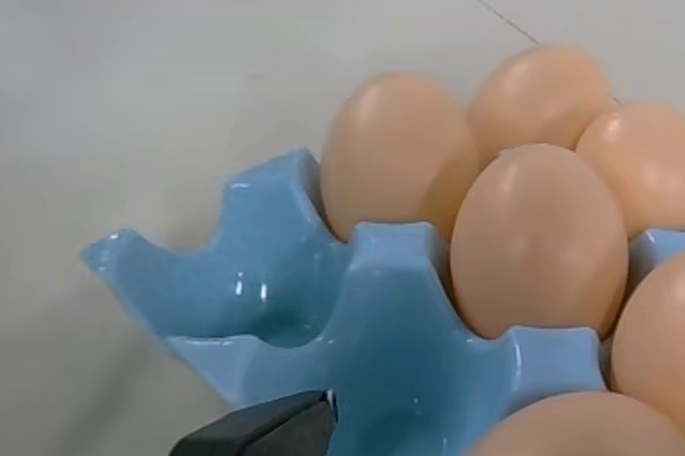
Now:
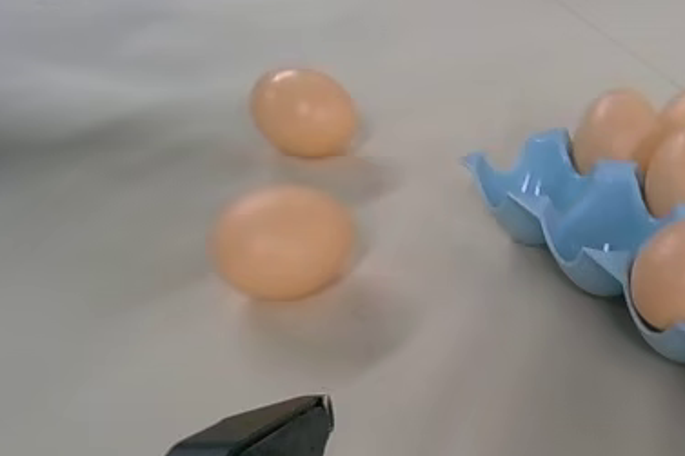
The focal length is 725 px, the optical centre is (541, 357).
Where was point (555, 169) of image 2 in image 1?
[293, 238]
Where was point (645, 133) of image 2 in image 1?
[447, 155]
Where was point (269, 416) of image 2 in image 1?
on the gripper
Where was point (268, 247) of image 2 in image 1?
out of view
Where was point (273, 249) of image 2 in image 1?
out of view
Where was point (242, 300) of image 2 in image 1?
out of view
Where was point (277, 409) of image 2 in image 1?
on the gripper
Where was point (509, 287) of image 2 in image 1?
out of view
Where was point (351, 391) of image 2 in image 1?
out of view
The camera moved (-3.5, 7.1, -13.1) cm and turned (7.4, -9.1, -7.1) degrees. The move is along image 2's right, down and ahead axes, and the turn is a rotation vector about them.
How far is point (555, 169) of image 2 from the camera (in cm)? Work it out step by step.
Match in image 1: (293, 238)
Lens distortion: small
Corrected for the turn = (293, 238) rotated by (-7.4, 9.1, 7.1) degrees = (428, 314)
Shift in y = 314 - 169 = 145 px
Pixels from centre = 314 - 357 = -43 px
Depth = (focal length × move down - pixels from centre × move ahead) / shift = (725 × 7.1 - (-43) × (-13.1)) / 145 = (5147.5 - 563.3) / 145 = 4584.2 / 145 = 31.6 cm
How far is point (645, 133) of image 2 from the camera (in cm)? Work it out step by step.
Match in image 1: (447, 155)
Lens distortion: small
Corrected for the turn = (447, 155) rotated by (-7.4, 9.1, 7.1) degrees = (583, 251)
Shift in y = 251 - 133 = 118 px
Pixels from centre = 251 - 357 = -106 px
Depth = (focal length × move down - pixels from centre × move ahead) / shift = (725 × 7.1 - (-106) × (-13.1)) / 118 = (5147.5 - 1388.6) / 118 = 3758.9 / 118 = 31.9 cm
